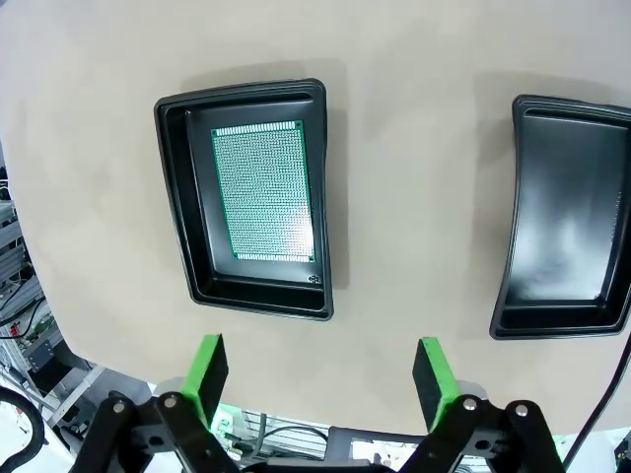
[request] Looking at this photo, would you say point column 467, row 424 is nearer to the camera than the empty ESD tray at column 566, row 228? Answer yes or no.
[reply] yes
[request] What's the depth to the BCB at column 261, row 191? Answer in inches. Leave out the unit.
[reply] 11.3
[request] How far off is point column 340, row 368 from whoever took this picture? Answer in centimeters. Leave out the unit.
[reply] 35.2
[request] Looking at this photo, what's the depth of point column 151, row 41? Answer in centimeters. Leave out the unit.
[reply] 25.1
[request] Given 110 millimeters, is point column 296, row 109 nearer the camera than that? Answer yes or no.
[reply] no
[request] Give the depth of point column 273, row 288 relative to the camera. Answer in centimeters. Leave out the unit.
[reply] 32.3
